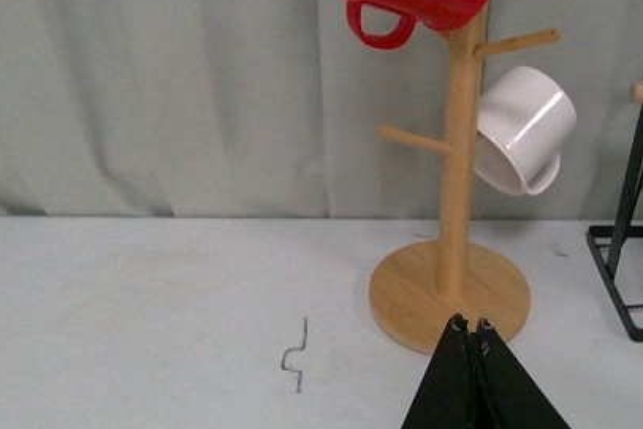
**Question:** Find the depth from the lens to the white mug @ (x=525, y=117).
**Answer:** approximately 43cm

